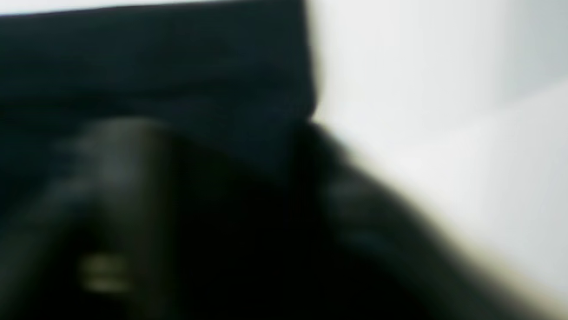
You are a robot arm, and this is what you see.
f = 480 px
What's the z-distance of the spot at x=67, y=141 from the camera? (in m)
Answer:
approximately 0.098 metres
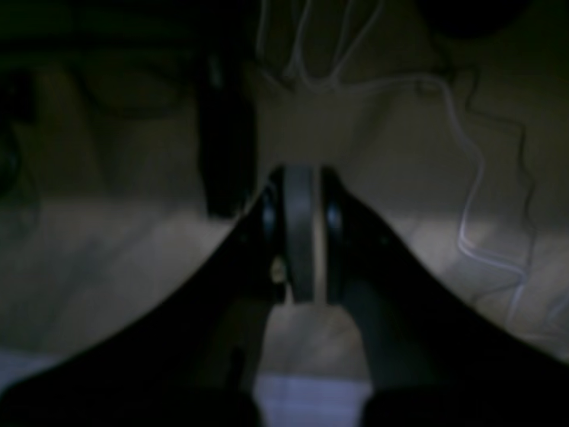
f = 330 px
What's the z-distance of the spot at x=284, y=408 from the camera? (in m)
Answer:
approximately 1.057 metres
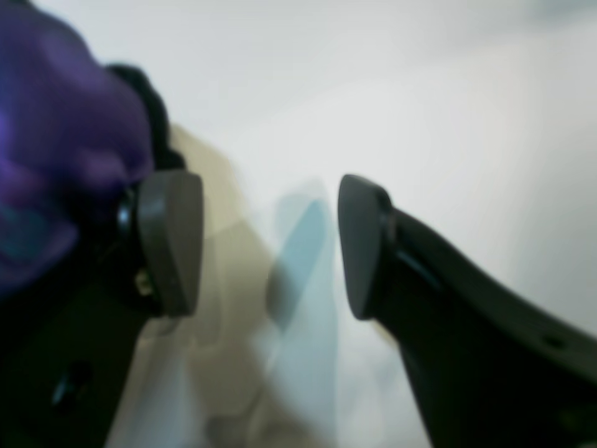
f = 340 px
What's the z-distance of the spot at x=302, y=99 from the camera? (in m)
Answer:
approximately 0.121 metres
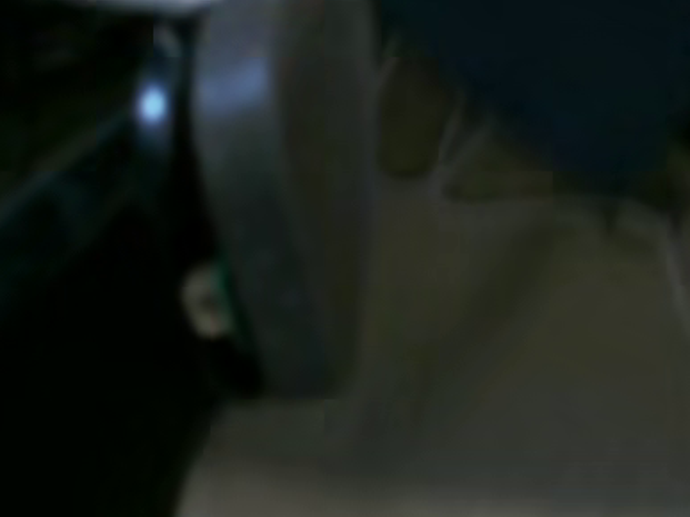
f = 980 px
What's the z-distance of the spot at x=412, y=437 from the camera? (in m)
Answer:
approximately 1.008 metres
